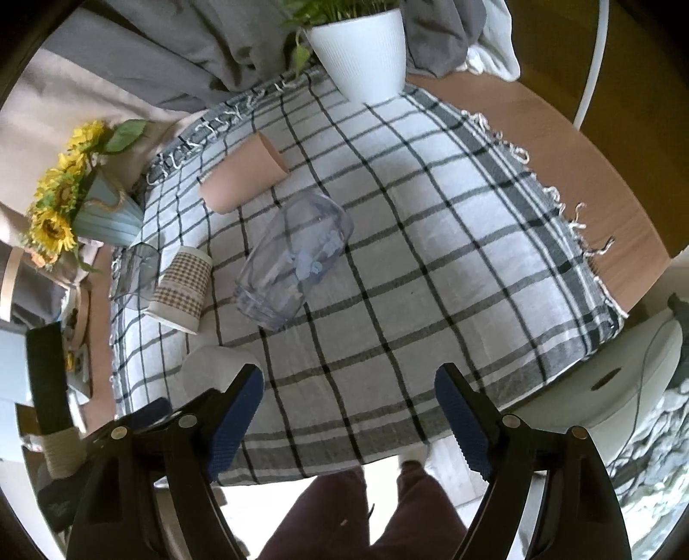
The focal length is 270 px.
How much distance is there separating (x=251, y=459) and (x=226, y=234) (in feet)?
0.917

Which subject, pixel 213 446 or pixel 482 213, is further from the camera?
pixel 482 213

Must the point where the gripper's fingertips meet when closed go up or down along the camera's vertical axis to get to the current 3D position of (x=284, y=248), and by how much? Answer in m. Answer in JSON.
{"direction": "up", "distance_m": 0.076}

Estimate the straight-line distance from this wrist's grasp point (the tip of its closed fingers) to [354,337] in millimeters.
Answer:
112

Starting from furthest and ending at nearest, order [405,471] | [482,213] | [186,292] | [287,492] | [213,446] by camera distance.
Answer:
[287,492], [405,471], [186,292], [482,213], [213,446]

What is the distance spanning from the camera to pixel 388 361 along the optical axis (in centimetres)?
22.7

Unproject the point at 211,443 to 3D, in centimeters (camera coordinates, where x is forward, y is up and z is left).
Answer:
(6.3, -4.4, 4.1)

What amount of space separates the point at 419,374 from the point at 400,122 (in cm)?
32.2

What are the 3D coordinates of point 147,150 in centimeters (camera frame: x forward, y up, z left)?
(39.6, 32.3, 44.7)

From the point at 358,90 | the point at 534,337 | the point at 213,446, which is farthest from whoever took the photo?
the point at 358,90

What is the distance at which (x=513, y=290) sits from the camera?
0.693 ft

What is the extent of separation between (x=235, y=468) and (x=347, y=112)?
50.6cm

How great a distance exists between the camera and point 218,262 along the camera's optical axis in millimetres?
316

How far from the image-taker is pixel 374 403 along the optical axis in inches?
8.62

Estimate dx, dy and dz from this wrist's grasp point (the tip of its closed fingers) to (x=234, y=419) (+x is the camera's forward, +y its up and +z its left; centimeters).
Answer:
(-5.1, -0.6, 4.1)

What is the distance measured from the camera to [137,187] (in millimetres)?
434

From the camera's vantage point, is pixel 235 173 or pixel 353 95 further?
pixel 353 95

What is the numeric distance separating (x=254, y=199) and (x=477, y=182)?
28.5cm

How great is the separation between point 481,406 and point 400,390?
0.481 feet

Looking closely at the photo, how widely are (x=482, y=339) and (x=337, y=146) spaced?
0.975 ft

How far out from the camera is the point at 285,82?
15.54 inches

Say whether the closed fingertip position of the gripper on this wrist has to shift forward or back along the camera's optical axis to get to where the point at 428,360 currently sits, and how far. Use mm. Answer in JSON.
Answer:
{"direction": "forward", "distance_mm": 88}

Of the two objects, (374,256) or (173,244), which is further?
(173,244)

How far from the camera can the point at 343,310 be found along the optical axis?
0.252m

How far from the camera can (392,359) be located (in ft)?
0.741

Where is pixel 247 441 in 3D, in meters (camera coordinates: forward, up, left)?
(0.238, -0.155, 0.107)

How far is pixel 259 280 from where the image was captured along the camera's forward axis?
8.37 inches
